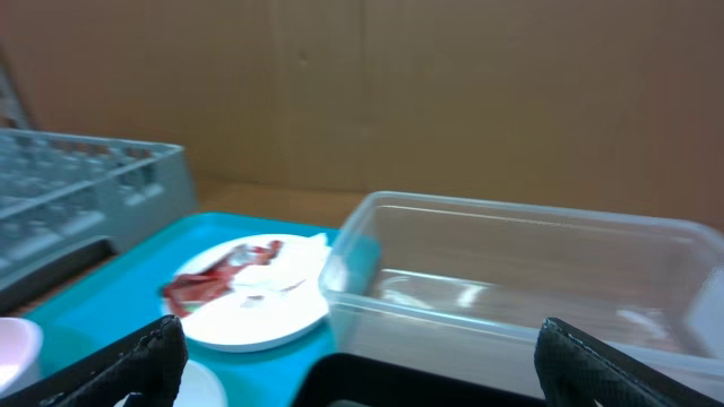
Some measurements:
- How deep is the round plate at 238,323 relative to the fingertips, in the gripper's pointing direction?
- 19.9 cm
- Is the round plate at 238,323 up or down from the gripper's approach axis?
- down
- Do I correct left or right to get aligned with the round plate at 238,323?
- left
